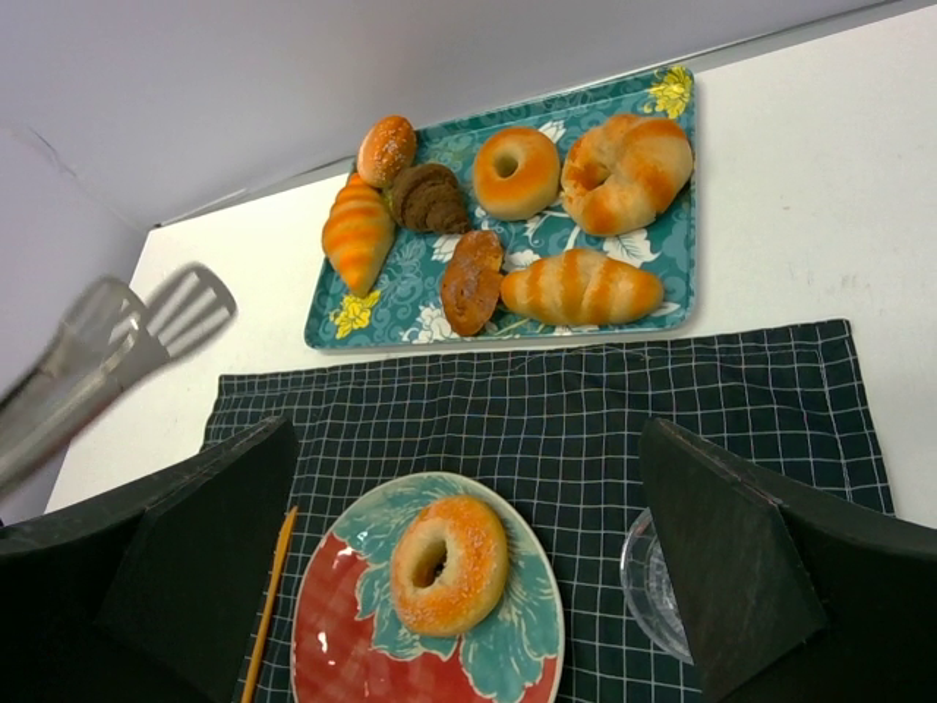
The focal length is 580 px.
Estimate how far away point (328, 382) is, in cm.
56.5
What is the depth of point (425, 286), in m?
0.56
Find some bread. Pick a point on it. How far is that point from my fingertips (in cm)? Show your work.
Where the fingertips would meet: at (463, 430), depth ≈ 14.9 cm
Bread: at (448, 564), depth ≈ 38.6 cm
Forward = object depth - fingertip depth = 38.6 - 14.9 = 23.7 cm
Right of the fingertips ≈ -1.0 cm
Down from the fingertips ≈ 12.4 cm
Total distance = √(forward² + right² + down²) = √(23.7² + (-1.0)² + 12.4²) = 26.8 cm
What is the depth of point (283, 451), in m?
0.14
